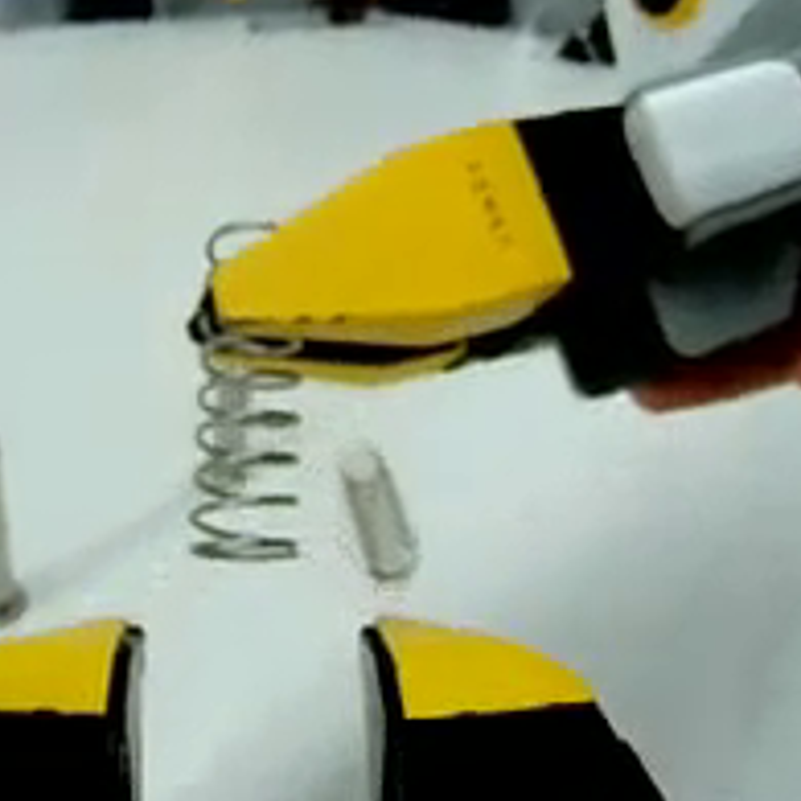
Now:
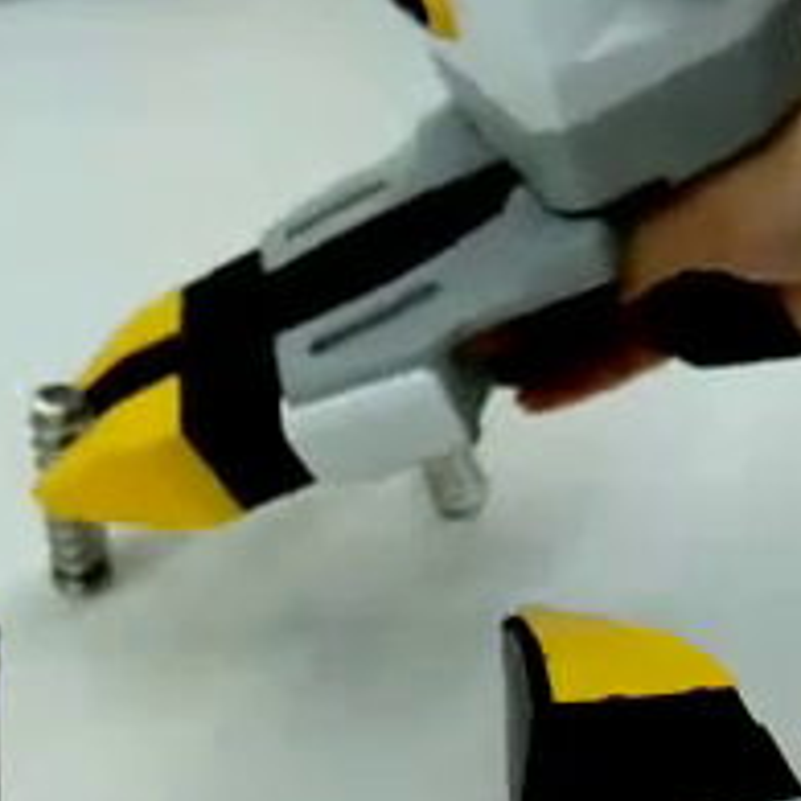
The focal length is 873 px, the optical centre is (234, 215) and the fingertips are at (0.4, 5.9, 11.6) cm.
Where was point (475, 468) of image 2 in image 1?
[406, 532]
